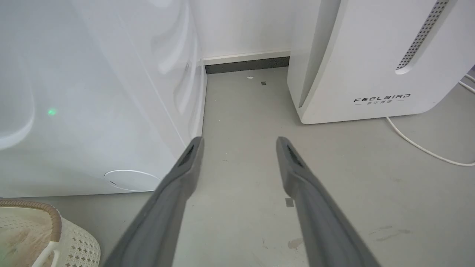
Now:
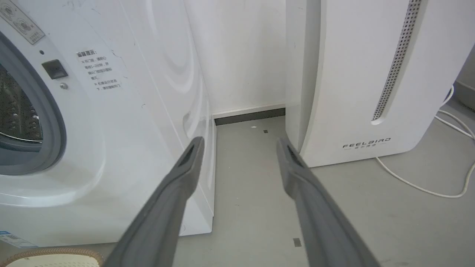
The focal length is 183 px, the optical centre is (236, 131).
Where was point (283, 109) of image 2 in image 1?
[287, 58]
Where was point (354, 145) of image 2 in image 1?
[367, 100]
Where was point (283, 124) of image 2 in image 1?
[285, 75]
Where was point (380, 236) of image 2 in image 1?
[382, 201]
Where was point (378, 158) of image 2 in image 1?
[389, 118]
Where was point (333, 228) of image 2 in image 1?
on the gripper
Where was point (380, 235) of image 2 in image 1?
[383, 200]
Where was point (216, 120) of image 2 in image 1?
[206, 67]
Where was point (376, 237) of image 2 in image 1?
[377, 202]
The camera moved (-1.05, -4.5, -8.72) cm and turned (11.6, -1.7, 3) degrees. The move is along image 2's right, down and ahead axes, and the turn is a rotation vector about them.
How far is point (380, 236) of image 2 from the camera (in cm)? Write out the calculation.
Same point in image 1: (382, 201)
Lens distortion: too large to triangulate
Estimated depth ≈ 43.0 cm
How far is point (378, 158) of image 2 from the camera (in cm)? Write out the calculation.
Same point in image 1: (389, 118)
Lens distortion: small
Without the rotation = (389, 118) rotated by (-11.6, 1.7, -3) degrees = (399, 147)
Parallax in x = 399 - 378 = 21 px
Pixels from centre = 399 - 236 = 163 px
Depth = (focal length * move right - pixels from centre * move ahead) / parallax = (183 * (-1.05) - 163 * (-8.72)) / 21 = (-192.15 - (-1421.36)) / 21 = 1229.21 / 21 = 58.5 cm
